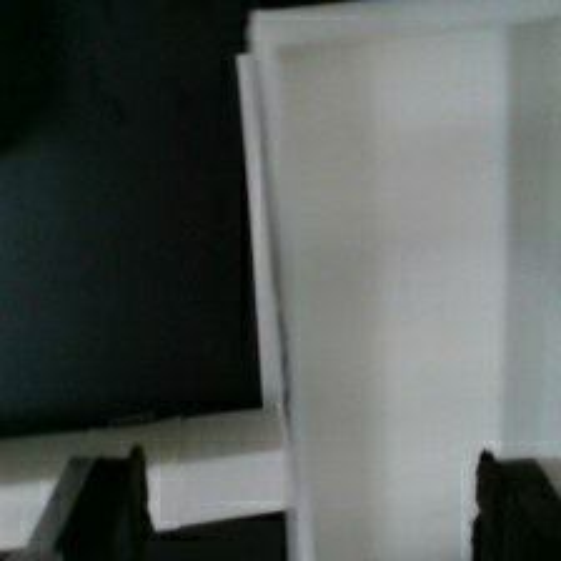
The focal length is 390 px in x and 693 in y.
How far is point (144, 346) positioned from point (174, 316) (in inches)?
0.74

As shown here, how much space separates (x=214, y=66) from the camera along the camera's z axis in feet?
0.664

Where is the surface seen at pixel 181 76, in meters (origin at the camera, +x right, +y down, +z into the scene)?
(-0.052, -0.057, 0.201)

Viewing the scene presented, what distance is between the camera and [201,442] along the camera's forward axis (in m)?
0.212

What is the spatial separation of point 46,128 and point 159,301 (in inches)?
2.83

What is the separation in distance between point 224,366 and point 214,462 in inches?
1.35

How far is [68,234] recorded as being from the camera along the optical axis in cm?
20.4

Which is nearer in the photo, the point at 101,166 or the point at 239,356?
the point at 101,166

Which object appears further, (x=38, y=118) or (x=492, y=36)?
(x=492, y=36)

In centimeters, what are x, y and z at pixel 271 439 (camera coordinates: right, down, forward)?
(-0.7, 5.0, 21.4)

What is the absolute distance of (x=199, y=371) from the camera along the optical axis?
0.224 metres

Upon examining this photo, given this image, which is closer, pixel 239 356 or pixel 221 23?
pixel 221 23

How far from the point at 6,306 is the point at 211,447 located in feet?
0.372

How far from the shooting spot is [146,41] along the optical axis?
0.643 ft

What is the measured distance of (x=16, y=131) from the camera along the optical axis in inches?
7.60

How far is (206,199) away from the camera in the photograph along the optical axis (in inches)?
8.32

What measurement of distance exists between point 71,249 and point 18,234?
0.025 meters

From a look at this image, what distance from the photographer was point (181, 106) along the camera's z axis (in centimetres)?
20.3

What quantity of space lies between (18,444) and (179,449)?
8.7 centimetres

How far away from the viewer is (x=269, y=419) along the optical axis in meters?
0.226

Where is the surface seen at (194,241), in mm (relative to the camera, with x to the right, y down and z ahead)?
(-49, -10, 214)
